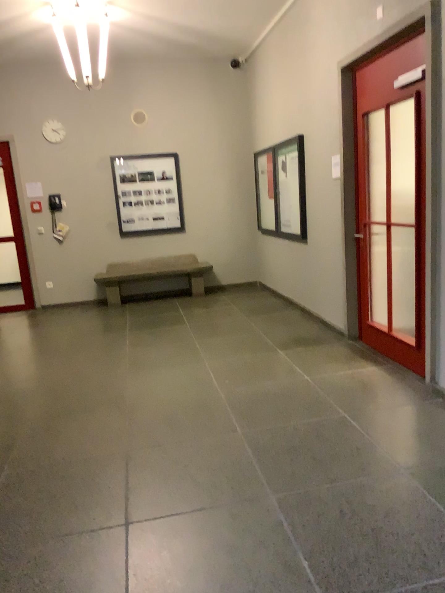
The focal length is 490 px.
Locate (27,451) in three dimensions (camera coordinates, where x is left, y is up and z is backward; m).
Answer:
(1.15, -0.96, -2.92)

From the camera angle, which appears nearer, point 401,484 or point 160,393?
point 401,484

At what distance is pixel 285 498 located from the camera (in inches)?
90.0

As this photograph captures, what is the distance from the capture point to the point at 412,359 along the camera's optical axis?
3533mm

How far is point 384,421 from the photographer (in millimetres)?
2904

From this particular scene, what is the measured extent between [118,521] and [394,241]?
281 cm

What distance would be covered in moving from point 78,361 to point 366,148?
3166 millimetres

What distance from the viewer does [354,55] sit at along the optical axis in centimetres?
387

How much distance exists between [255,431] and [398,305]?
1.66 m

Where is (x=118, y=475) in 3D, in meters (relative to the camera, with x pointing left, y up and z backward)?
(0.54, -0.98, -2.59)

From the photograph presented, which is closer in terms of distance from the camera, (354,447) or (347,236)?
(354,447)

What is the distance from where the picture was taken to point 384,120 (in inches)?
151

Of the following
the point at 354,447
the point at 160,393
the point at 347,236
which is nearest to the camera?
the point at 354,447

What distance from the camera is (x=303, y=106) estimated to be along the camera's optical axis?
16.4 feet

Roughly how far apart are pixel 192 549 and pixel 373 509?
0.80 m

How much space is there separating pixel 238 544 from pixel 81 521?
2.46ft

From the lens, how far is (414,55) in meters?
3.13

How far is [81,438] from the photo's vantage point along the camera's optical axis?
3025 mm

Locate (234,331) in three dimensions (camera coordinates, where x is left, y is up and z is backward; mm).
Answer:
(-128, -419, -4984)

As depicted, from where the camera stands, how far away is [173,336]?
4988mm

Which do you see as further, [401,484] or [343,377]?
[343,377]

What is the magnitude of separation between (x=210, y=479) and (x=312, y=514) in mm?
562

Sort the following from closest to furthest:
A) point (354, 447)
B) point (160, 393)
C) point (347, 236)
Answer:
point (354, 447) < point (160, 393) < point (347, 236)
